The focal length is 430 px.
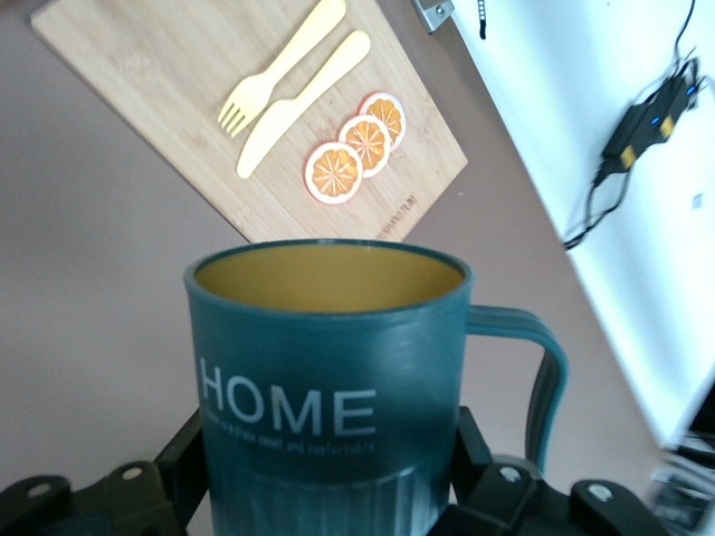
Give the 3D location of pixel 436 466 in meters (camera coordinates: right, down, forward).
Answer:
(0.020, 0.052, 0.115)

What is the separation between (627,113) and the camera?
26.82 inches

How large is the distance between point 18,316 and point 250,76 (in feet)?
0.833

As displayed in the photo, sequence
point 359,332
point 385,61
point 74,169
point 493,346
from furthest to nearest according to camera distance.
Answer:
point 493,346 > point 385,61 > point 74,169 > point 359,332

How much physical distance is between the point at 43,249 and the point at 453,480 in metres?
0.328

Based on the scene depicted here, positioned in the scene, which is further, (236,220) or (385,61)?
(385,61)

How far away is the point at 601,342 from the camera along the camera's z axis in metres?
0.776

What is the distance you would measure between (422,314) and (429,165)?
15.61 inches

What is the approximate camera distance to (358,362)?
92 mm

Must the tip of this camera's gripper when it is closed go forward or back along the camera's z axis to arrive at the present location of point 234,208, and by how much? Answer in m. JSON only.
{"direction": "forward", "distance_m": 0.204}

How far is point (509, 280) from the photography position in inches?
23.67

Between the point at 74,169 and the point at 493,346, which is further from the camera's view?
the point at 493,346

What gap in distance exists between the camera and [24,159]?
0.983 ft

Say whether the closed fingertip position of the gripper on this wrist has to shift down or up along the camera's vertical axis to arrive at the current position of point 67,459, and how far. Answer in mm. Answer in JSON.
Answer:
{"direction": "down", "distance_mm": 91}

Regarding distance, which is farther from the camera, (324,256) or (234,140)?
(234,140)

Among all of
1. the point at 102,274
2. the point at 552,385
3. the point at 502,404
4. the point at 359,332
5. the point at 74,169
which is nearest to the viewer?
the point at 359,332

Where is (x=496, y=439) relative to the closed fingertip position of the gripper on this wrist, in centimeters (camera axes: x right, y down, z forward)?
(21.8, 19.3, 49.6)

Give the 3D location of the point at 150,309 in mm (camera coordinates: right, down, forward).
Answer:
(-177, 31, 362)

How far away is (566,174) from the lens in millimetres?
633

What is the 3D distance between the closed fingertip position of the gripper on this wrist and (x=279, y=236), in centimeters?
25.9

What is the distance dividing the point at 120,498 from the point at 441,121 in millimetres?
446

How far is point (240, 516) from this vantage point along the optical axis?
4.34 inches

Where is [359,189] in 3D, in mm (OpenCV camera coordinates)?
(-2, -82, 427)

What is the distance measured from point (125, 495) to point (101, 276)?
286 millimetres

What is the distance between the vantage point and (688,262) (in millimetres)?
908

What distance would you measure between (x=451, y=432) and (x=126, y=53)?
333 millimetres

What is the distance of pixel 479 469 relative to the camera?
116mm
